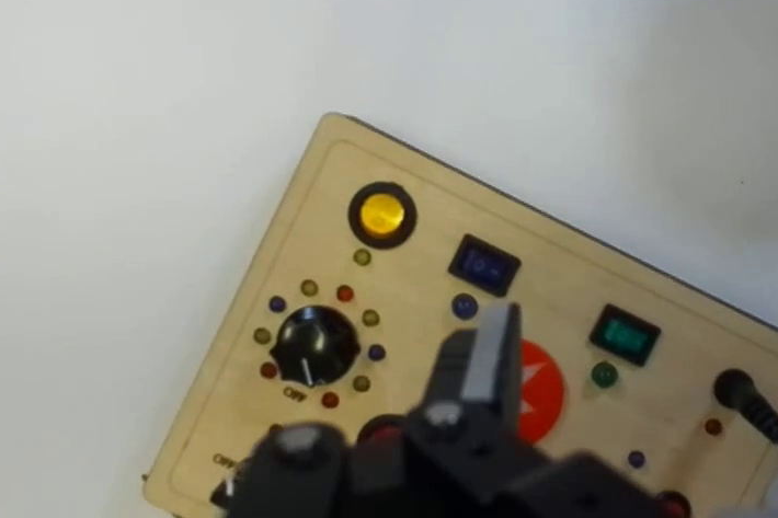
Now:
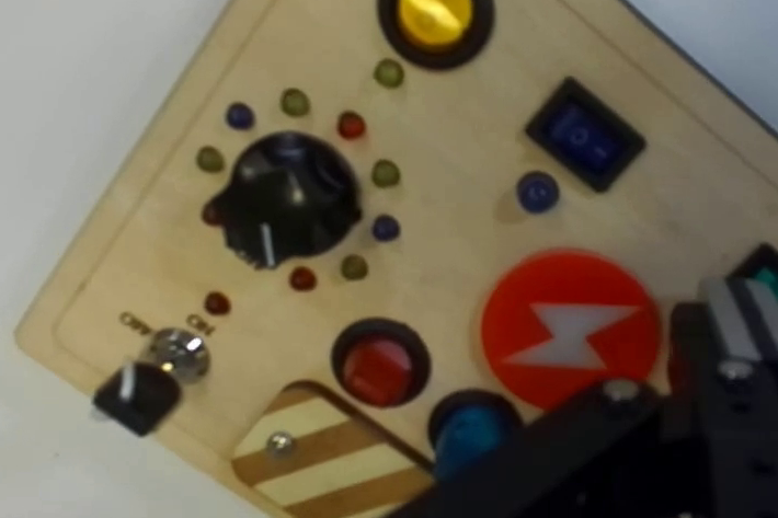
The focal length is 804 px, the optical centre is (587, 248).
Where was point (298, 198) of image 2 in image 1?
[319, 346]
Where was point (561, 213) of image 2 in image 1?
[481, 316]
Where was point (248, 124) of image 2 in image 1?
[282, 307]
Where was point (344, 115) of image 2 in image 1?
[339, 288]
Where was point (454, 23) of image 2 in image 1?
[394, 219]
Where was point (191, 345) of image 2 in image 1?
hidden
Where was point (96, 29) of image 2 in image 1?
[174, 282]
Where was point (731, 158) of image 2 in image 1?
[573, 258]
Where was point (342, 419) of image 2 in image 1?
hidden
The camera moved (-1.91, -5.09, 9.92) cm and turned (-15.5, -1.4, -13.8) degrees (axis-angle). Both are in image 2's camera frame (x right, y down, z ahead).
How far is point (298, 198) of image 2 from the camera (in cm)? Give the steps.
In image 1: (319, 346)
Lens distortion: small
Without the rotation = (319, 346) rotated by (15.5, 1.4, 13.8) degrees = (348, 64)
Shift in y = 64 − 198 = -134 px
Pixels from centre = 64 − 248 = -184 px
Depth = (focal length × move down − pixels from centre × move ahead) / shift = (804 × (-5.09) − (-184) × 9.92) / (-134) = (-4092.36 − (-1825.28)) / (-134) = -2267.08 / (-134) = 16.9 cm
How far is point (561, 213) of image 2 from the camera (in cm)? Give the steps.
In image 1: (481, 316)
Lens distortion: small
Without the rotation = (481, 316) rotated by (15.5, 1.4, 13.8) degrees = (512, 73)
Shift in y = 73 − 213 = -140 px
Pixels from centre = 73 − 248 = -175 px
Depth = (focal length × move down − pixels from centre × move ahead) / shift = (804 × (-5.09) − (-175) × 9.92) / (-140) = (-4092.36 − (-1736)) / (-140) = -2356.36 / (-140) = 16.8 cm
